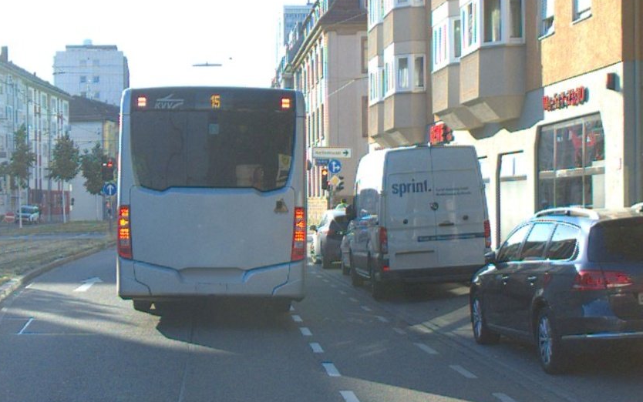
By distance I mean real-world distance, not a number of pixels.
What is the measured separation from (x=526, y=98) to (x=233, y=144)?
626 inches

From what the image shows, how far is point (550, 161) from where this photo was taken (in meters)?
30.2

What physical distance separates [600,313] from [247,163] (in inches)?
241

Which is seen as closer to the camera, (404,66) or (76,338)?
(76,338)

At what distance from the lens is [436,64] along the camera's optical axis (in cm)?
3654

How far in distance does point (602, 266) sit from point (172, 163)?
21.7ft

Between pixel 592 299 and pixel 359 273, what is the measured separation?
1438cm

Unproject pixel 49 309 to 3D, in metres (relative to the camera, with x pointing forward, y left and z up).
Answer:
(19.11, 4.23, -1.62)

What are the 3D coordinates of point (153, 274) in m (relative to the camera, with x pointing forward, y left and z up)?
(15.98, 2.16, -0.91)

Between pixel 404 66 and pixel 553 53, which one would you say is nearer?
pixel 553 53

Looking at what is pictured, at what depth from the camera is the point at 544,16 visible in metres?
29.4

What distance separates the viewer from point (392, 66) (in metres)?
44.0

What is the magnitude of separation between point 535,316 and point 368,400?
8.75 ft

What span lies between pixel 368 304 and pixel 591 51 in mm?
8218

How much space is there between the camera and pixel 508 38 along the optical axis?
100 ft

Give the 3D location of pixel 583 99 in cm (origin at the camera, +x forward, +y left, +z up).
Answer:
(2633, -539, 199)

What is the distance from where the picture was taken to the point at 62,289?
23.9 m

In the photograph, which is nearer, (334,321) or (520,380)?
(520,380)

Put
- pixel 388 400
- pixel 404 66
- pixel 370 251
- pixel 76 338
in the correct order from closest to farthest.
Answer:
1. pixel 388 400
2. pixel 76 338
3. pixel 370 251
4. pixel 404 66

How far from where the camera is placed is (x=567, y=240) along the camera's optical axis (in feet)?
42.9

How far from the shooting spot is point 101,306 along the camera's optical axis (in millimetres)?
20064

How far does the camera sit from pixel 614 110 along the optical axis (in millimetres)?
24502

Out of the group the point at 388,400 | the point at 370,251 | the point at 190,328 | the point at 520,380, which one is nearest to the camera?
the point at 388,400
